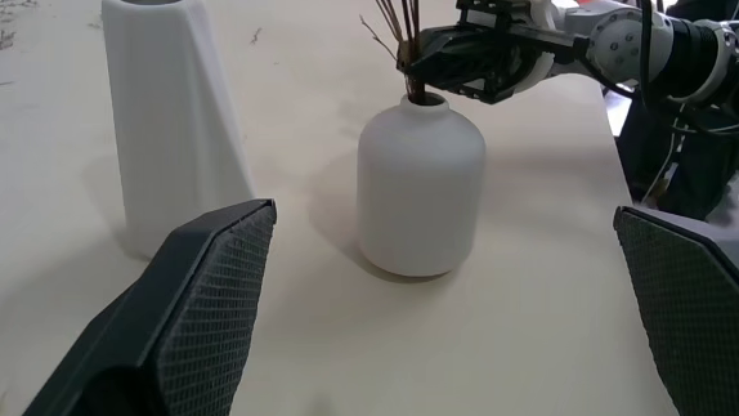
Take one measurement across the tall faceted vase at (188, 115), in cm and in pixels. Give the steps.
Actual span ≈ 5.9 cm
Endpoints: (115, 126), (233, 109)
Apparent span = sqrt((233 - 115)^2 + (126 - 109)^2) = 119 px
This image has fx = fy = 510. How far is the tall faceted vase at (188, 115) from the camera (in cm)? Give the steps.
Distance = focal length * actual span / apparent span = 510 * 5.9 / 119 = 25.3 cm
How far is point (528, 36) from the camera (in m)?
0.280
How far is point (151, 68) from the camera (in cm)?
23.4
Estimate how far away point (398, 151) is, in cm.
26.2
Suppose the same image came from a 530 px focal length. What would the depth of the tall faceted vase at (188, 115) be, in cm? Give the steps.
Distance = focal length * actual span / apparent span = 530 * 5.9 / 119 = 26.3 cm
